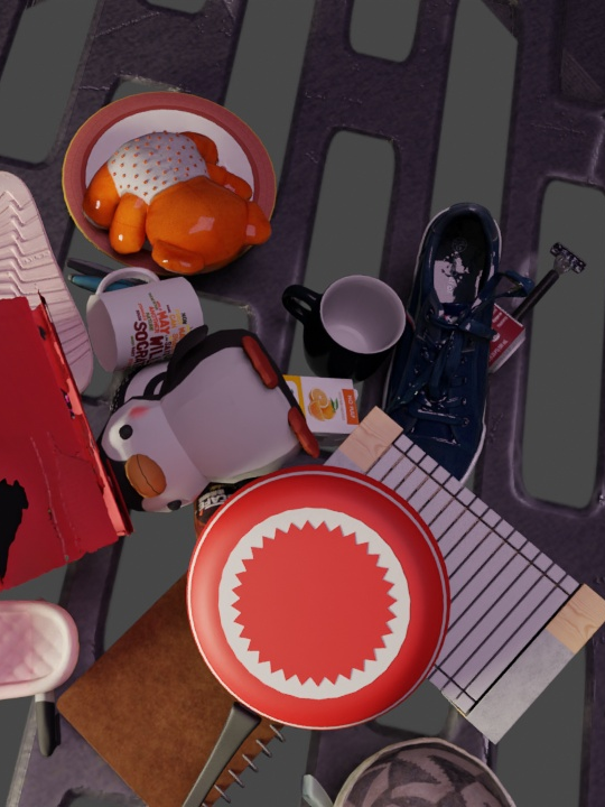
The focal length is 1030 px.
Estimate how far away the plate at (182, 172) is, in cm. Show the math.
Edge pixels: (61, 183), (276, 183)
True size parallel to the image plane ≈ 23.2 cm
Apparent size = 276 − 61 = 215 px
Depth = focal length × true size / apparent size = 1030 × 23.2 / 215 = 111.1 cm
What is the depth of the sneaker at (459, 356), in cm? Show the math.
Edge pixels: (491, 215), (419, 448)
True size parallel to the image plane ≈ 23.1 cm
Apparent size = √((491 − 419)² + (448 − 215)²) = 244 px
Depth = focal length × true size / apparent size = 1030 × 23.1 / 244 = 97.5 cm
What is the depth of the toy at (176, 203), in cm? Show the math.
Edge pixels: (124, 144), (224, 266)
True size parallel to the image plane ≈ 16.0 cm
Apparent size = √((224 − 124)² + (266 − 144)²) = 158 px
Depth = focal length × true size / apparent size = 1030 × 16.0 / 158 = 104.3 cm
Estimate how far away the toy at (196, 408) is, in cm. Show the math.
Edge pixels: (100, 450), (285, 380)
True size parallel to the image plane ≈ 17.4 cm
Apparent size = √((285 − 100)² + (450 − 380)²) = 198 px
Depth = focal length × true size / apparent size = 1030 × 17.4 / 198 = 90.5 cm
